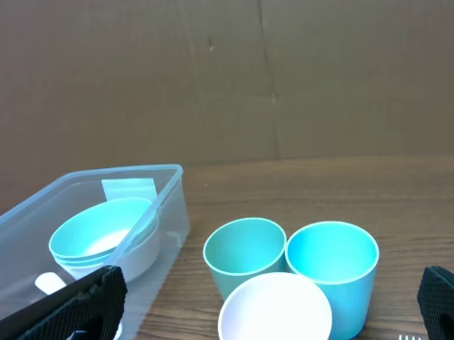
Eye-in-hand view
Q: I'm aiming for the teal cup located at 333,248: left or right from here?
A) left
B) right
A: B) right
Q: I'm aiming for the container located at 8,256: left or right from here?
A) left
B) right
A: A) left
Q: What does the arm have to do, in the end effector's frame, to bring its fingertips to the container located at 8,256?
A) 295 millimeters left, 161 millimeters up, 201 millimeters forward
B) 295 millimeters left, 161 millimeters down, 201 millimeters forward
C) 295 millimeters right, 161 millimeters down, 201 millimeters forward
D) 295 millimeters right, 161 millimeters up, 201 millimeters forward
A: B) 295 millimeters left, 161 millimeters down, 201 millimeters forward
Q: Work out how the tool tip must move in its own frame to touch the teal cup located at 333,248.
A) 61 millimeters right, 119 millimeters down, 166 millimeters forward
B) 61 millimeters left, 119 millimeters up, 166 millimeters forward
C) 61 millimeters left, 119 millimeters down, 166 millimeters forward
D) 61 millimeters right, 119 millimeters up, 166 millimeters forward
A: A) 61 millimeters right, 119 millimeters down, 166 millimeters forward
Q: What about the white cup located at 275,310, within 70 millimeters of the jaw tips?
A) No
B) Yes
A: A) No
